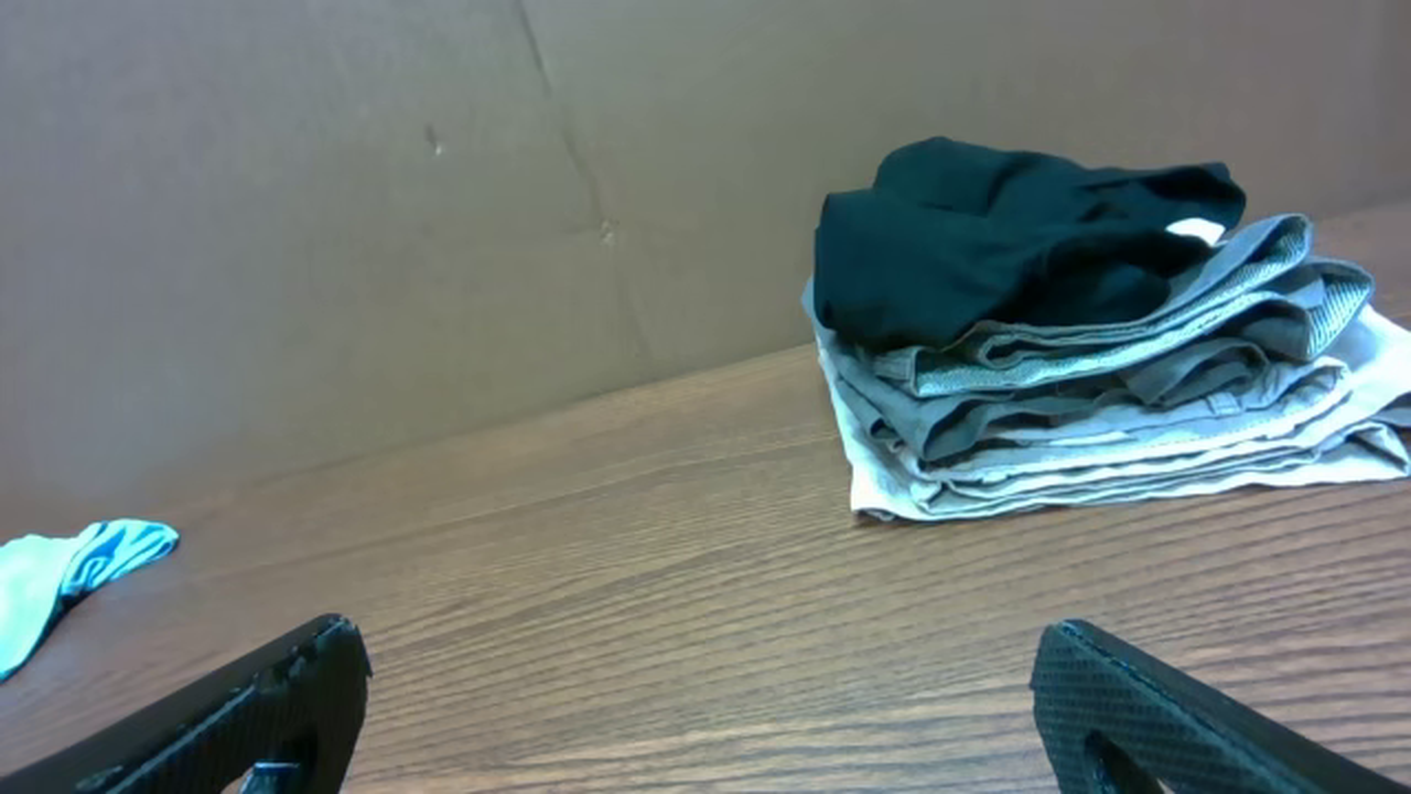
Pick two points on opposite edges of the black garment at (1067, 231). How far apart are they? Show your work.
Real size: about 25.7 cm
Endpoints: (816, 250), (1238, 219)
Apparent size = sqrt((1238 - 816)^2 + (250 - 219)^2) = 423 px
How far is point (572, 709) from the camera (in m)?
0.337
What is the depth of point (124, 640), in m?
0.509
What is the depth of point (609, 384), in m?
0.657
